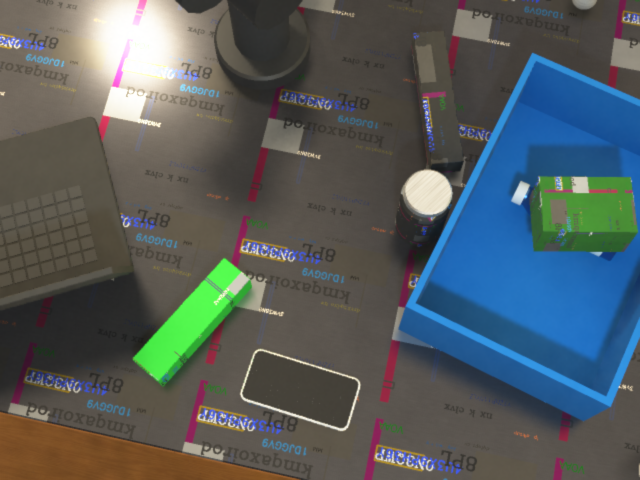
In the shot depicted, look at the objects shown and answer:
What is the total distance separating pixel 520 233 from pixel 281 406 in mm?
393

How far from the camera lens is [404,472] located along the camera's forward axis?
119.4 cm

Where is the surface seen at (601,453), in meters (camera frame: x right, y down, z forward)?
(0.352, 0.267, 1.200)

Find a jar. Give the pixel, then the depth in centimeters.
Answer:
[423, 207], 117.0 centimeters

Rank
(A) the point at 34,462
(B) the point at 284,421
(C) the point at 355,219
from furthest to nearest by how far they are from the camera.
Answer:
(A) the point at 34,462 → (C) the point at 355,219 → (B) the point at 284,421

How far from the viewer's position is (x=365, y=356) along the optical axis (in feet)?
4.07

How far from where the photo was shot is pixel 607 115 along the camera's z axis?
4.176ft

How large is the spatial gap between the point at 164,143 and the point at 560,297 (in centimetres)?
57.7

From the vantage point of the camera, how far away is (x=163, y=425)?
1213 millimetres

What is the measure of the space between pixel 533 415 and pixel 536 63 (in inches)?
17.79

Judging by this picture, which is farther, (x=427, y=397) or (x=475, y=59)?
(x=475, y=59)

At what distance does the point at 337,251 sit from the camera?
128.5cm

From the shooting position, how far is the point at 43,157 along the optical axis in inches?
51.85

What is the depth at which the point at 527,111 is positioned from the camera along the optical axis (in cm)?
134.6

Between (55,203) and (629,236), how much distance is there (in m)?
0.74

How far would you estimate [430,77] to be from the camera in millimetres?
1327

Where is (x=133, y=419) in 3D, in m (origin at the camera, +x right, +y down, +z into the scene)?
(-0.236, 0.227, 1.216)

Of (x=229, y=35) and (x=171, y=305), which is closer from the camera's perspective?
(x=171, y=305)
